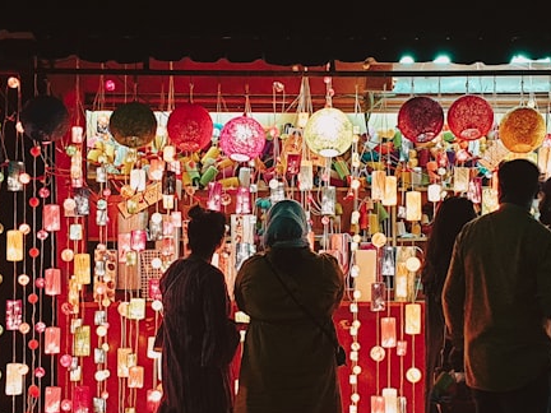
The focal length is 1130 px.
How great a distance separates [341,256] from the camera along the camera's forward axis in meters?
7.47

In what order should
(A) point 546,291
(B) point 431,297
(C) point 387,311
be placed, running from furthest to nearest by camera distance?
(C) point 387,311, (B) point 431,297, (A) point 546,291

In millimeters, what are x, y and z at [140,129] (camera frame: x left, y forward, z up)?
(681, 5796, 390)

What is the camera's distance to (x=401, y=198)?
790 cm

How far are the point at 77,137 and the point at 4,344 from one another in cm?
259

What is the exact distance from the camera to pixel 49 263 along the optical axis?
8.33 m

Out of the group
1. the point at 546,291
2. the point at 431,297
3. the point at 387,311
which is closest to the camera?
the point at 546,291

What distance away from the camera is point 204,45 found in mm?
5443

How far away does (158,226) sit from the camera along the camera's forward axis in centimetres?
696

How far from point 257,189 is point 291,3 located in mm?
2645

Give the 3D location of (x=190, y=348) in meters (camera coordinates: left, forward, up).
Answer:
(0.41, 5.47, -0.69)

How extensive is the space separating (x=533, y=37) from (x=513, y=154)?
1.47m

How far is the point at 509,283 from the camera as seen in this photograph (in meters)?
4.85

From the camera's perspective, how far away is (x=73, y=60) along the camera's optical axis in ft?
26.9

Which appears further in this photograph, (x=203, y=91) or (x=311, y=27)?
(x=203, y=91)

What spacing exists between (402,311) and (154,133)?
3.11m

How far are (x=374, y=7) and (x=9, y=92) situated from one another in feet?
11.4

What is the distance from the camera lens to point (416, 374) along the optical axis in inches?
255

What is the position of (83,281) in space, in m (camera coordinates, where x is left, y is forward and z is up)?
(1.15, 6.82, -0.45)

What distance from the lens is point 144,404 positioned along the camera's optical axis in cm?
799

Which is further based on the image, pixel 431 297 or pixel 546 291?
pixel 431 297

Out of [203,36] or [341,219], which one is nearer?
[203,36]

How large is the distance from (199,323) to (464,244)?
1340 millimetres
